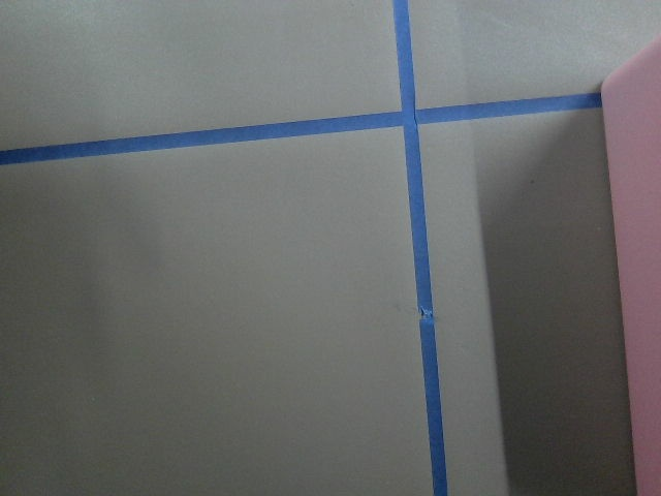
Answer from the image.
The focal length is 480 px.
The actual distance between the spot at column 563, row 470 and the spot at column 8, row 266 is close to 41.5 cm.
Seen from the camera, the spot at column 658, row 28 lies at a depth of 31.7 cm.
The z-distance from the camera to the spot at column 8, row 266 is 34.0 cm.
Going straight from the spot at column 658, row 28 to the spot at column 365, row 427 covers 33.4 cm.
